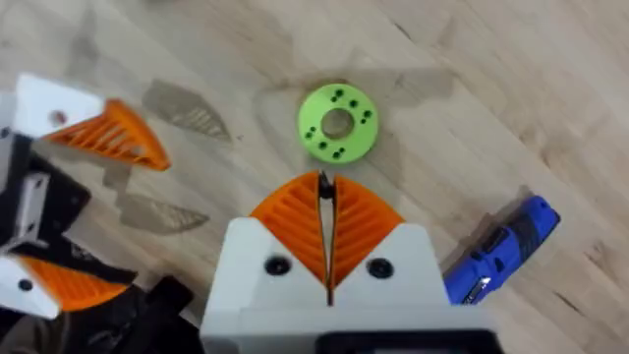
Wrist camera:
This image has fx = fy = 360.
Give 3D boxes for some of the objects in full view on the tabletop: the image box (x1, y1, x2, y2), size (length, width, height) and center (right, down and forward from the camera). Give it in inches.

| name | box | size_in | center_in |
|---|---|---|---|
| green round disc | [298, 84, 378, 163] | [3.4, 3.3, 0.8] | [1.0, -2.4, 15.8] |
| blue electric screwdriver | [444, 196, 561, 305] | [6.0, 1.8, 1.6] | [8.5, 3.4, 16.9] |

